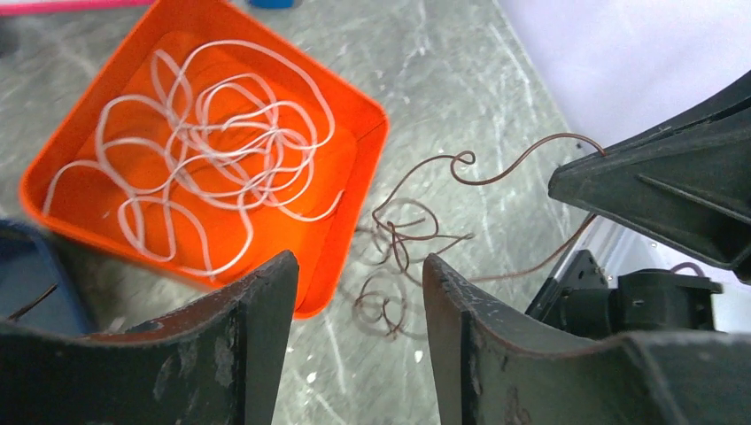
Determine if the end effector, advanced 11 centimetres along its pointing direction, would still be short of the orange tray at (181, 24). Answer: Yes.
With 6 centimetres more along my pointing direction, would I still be short of the dark blue tray at (32, 270)? Answer: No.
My fingers vs the orange tray at (181, 24): how far apart, left to right, in cm? Answer: 14.3 centimetres to the left.
